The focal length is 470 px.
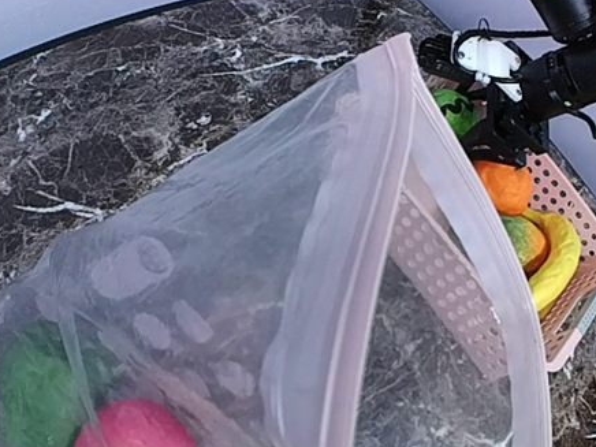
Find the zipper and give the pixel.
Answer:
(368, 238)

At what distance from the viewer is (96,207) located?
0.37 m

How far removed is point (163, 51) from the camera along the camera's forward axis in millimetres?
473

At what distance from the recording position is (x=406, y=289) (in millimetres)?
417

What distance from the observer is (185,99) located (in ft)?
1.48

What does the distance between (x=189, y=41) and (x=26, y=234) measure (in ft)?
0.90

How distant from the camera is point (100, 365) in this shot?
295 millimetres

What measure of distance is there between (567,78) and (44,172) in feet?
1.48

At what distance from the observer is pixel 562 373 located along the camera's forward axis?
0.43 meters

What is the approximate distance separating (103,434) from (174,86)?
332mm

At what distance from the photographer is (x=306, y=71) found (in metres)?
0.52

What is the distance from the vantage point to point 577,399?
419 millimetres

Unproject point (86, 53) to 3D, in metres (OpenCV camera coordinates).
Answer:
(-0.224, -0.181, 0.444)

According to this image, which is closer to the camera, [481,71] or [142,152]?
[481,71]

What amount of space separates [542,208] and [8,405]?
54.9cm

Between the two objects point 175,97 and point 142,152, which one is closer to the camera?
point 142,152

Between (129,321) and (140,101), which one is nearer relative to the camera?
(129,321)

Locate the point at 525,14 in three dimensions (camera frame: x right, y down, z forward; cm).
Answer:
(34.7, -33.8, 63.0)
